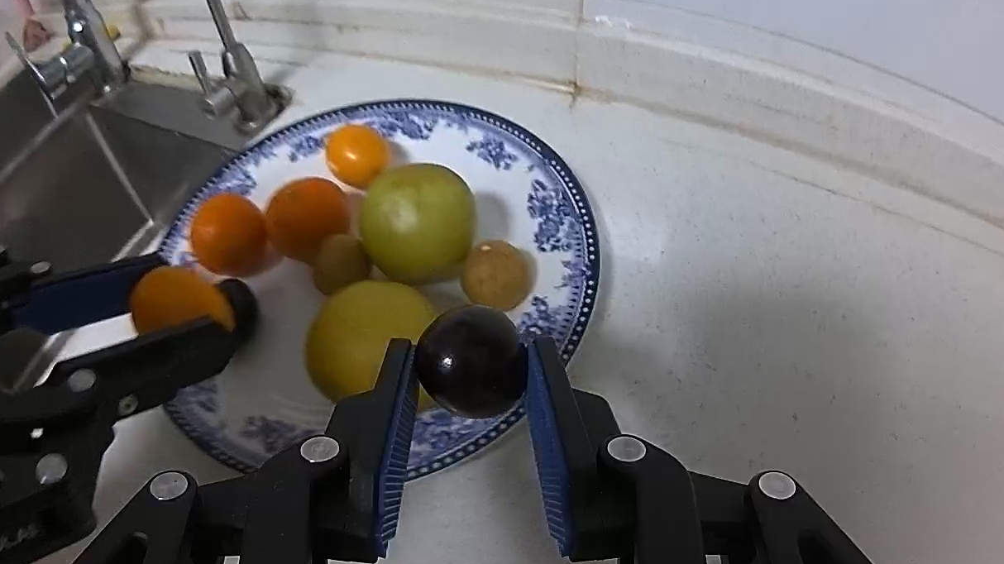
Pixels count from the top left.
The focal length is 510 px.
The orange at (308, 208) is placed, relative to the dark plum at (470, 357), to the left in this shot.
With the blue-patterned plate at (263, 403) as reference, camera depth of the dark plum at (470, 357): closer.
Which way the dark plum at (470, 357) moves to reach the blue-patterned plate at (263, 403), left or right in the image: left.
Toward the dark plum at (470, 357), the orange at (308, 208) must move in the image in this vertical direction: down.
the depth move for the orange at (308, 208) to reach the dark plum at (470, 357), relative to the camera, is closer
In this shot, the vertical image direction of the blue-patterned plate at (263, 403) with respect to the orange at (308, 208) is down.
